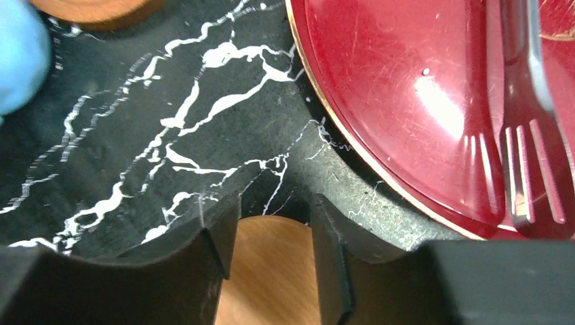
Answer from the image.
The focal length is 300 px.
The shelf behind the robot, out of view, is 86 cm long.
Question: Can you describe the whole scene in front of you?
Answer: A dark surface with white marble-like veins fills much of the view. A glossy red plate with a fork on it is on the right, and part of a rounded blue object is on the left. Round brown wooden-looking items are partly visible at the top and bottom, with the gripper's fingers near the bottom edge.

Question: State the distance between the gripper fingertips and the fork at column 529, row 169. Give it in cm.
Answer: Distance is 12.1 centimetres.

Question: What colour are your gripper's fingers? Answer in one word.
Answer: Black

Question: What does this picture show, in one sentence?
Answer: It shows a shiny red plate with a fork on it, sitting on a dark marble-patterned surface near some round wooden-looking items.

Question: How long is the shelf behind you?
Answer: 86 cm long

